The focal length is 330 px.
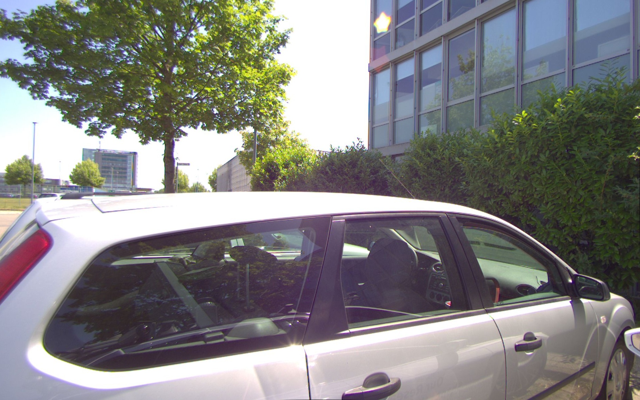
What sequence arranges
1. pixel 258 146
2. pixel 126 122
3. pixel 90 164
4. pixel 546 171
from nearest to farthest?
pixel 546 171
pixel 126 122
pixel 258 146
pixel 90 164

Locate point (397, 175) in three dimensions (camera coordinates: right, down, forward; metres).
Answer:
(1.89, -0.65, 8.24)

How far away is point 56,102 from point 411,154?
9.53 metres

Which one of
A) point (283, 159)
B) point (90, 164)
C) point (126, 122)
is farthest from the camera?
point (90, 164)

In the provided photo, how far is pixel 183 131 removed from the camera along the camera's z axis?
9.30 meters

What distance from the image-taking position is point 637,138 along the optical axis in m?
4.04

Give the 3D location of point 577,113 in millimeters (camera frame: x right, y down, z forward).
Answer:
(3532, -1191, 4553)

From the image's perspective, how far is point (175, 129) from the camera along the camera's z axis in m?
9.19

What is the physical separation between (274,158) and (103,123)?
18.6 ft

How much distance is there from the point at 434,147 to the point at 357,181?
2.41 metres

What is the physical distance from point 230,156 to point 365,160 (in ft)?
174

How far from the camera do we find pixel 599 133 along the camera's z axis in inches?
169

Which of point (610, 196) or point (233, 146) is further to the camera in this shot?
point (233, 146)

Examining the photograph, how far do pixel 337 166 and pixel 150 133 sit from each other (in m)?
5.12

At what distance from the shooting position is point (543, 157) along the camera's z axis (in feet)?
15.6

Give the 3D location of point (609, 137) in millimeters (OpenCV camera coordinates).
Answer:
(3719, -803, 4250)

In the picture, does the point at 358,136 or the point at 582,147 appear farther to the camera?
the point at 358,136

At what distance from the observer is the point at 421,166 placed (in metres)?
7.20

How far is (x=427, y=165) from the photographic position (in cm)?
728

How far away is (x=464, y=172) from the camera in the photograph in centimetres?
593

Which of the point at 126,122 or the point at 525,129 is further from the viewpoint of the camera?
the point at 126,122

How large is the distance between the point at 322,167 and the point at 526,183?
18.8ft

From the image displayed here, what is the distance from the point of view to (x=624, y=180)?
13.6ft
